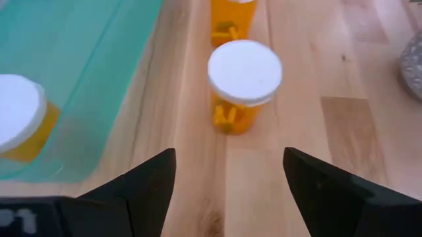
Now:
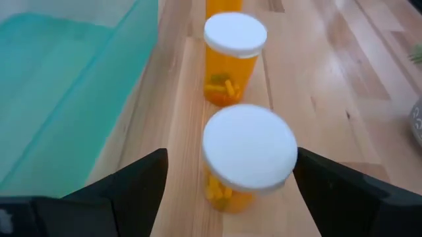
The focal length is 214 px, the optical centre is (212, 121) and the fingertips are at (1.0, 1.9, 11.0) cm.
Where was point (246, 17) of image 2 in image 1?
out of view
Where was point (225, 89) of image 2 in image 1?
[229, 35]
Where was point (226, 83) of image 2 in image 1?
[230, 30]
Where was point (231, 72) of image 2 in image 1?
[234, 18]
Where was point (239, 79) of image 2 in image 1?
[241, 23]
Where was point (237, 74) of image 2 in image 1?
[240, 18]
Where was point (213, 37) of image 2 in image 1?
out of view
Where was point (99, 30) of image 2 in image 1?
out of view
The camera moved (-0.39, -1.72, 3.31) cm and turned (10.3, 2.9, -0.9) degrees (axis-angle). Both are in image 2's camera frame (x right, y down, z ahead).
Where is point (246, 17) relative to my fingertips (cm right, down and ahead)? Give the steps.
Same point in image 1: out of view, so can't triangulate
Depth by eye ≈ 16.0 cm
Right of the camera = (x - centre x) × depth / focal length = (246 - 212) × 16.0 / 214 = 2.5 cm
Down from the camera = (y - centre y) × depth / focal length = (17 - 121) × 16.0 / 214 = -7.8 cm
Offset = (right, down, depth) - fingertips = (2.5, -7.8, 16.0) - (1.0, 1.9, 11.0) = (1.5, -9.7, 5.0) cm
Would closing now pinch that exact spot? no
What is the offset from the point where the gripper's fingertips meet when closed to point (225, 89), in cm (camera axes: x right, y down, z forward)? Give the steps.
Same point in image 1: (229, 35)
Lens distortion: small
With the camera's turn undone = (229, 35) rotated by (-10.3, -2.9, 0.9) degrees = (218, 77)
Parallax in y = 77 - 89 = -12 px
Pixels from centre = 77 - 121 = -44 px
Depth = (focal length × move down - pixels from centre × move ahead) / parallax = (214 × (-1.72) - (-44) × 3.31) / (-12) = (-368.08 - (-145.64)) / (-12) = -222.44 / (-12) = 18.5 cm
Right of the camera = (x - centre x) × depth / focal length = (225 - 212) × 18.5 / 214 = 1.1 cm
Down from the camera = (y - centre y) × depth / focal length = (89 - 121) × 18.5 / 214 = -2.8 cm
Offset = (right, down, depth) - fingertips = (1.1, -2.8, 18.5) - (1.0, 1.9, 11.0) = (0.1, -4.7, 7.5) cm
Would closing now pinch that exact spot? no
